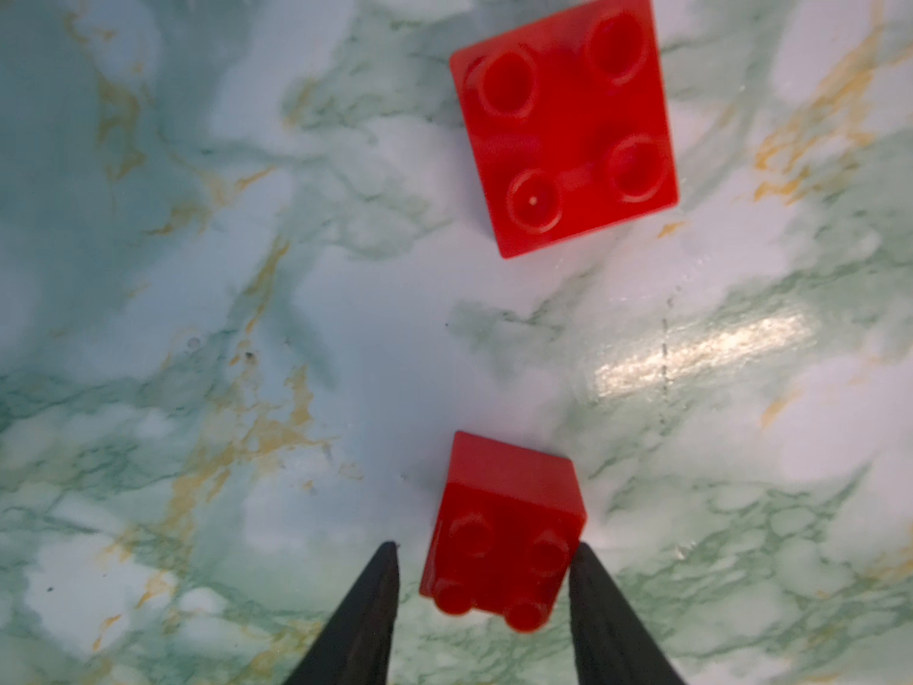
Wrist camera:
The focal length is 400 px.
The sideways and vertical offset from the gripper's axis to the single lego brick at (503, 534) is 0.006 metres to the right and 0.012 metres up.
